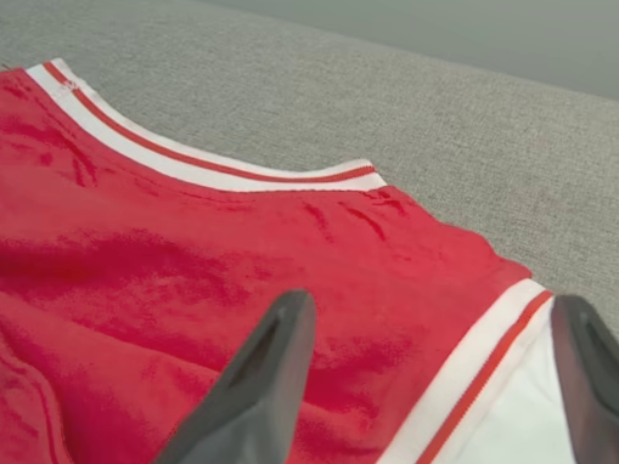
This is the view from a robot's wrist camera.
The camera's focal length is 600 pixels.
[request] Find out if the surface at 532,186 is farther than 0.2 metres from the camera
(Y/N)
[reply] Y
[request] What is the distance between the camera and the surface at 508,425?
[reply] approx. 17.0 centimetres
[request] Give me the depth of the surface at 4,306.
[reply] approx. 19.2 centimetres
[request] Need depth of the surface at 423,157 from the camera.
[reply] approx. 26.6 centimetres
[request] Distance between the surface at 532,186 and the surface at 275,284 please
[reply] approx. 12.7 centimetres
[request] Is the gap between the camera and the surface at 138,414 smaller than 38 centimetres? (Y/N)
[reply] Y
